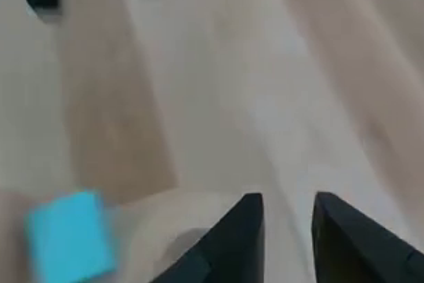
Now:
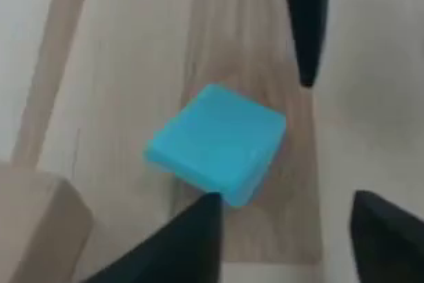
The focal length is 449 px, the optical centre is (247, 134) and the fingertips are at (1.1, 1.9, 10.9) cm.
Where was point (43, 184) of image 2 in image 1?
[0, 196]
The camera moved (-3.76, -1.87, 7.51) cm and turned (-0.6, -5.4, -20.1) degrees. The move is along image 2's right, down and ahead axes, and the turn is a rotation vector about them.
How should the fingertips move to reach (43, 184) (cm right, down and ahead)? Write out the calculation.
Match in image 1: (0, 196)
Lens distortion: small
With the camera's turn undone = (0, 196) rotated by (0.6, 5.4, 20.1) degrees = (47, 111)
Disparity in y = 111 - 184 = -73 px
Pixels from centre = 111 - 134 = -23 px
Depth = (focal length * move down - pixels from centre * move ahead) / disparity = (449 * (-1.87) - (-23) * 7.51) / (-73) = (-839.63 - (-172.73)) / (-73) = -666.9 / (-73) = 9.1 cm
Right of the camera = (x - centre x) * depth / focal length = (43 - 247) * 9.1 / 449 = -4.1 cm
Down from the camera = (y - centre y) * depth / focal length = (184 - 134) * 9.1 / 449 = 1.0 cm
From the fingertips = (right, down, depth) - fingertips = (-4.1, 1.0, 9.1) - (1.1, 1.9, 10.9) = (-5.2, -0.9, -1.8) cm
Between the fingers? no
